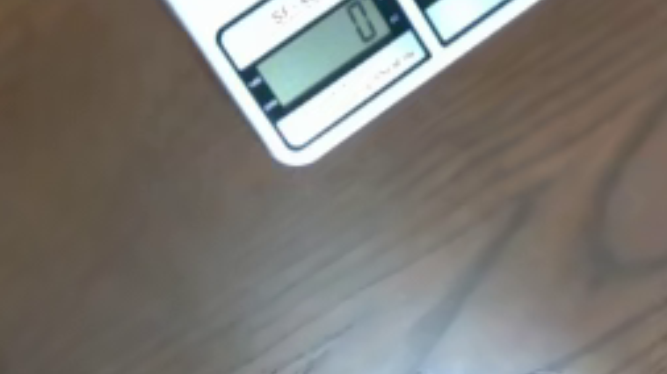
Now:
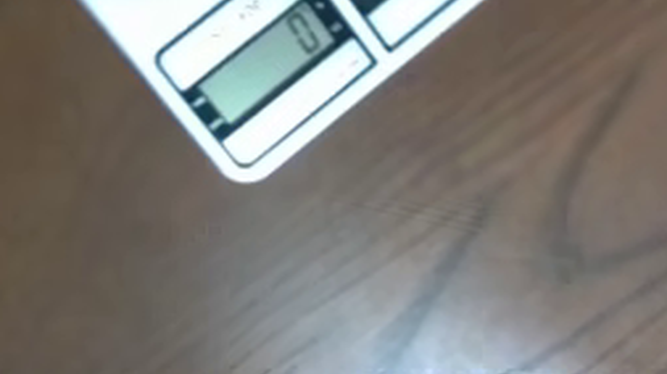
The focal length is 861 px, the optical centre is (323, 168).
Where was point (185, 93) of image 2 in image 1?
[243, 72]
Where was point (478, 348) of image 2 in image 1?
[508, 347]
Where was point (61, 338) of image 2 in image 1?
[100, 308]
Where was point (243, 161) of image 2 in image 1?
[294, 144]
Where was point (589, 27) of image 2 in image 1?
[637, 36]
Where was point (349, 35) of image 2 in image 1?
[406, 27]
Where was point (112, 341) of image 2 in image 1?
[150, 314]
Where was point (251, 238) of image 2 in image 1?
[294, 221]
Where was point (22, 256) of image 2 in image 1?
[67, 224]
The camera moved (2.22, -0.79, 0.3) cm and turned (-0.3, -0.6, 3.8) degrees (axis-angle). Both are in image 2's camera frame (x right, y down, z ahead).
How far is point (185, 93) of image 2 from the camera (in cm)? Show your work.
Same point in image 1: (243, 72)
Lens distortion: small
Without the rotation = (243, 72) rotated by (0.3, 0.6, -3.8) degrees = (246, 73)
Disparity in x = 246 − 185 = 61 px
Pixels from centre = 246 − 323 = -77 px
Depth = (focal length × move right − pixels from centre × move ahead) ÷ disparity = (861 × 2.22 − (-77) × 0.3) ÷ 61 = (1911.42 − (-23.1)) ÷ 61 = 1934.52 ÷ 61 = 31.7 cm
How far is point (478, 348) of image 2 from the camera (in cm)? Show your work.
Same point in image 1: (508, 347)
Lens distortion: small
Without the rotation = (508, 347) rotated by (0.3, 0.6, -3.8) degrees = (529, 330)
Disparity in x = 529 − 478 = 51 px
Pixels from centre = 529 − 323 = 206 px
Depth = (focal length × move right − pixels from centre × move ahead) ÷ disparity = (861 × 2.22 − 206 × 0.3) ÷ 51 = (1911.42 − 61.8) ÷ 51 = 1849.62 ÷ 51 = 36.3 cm
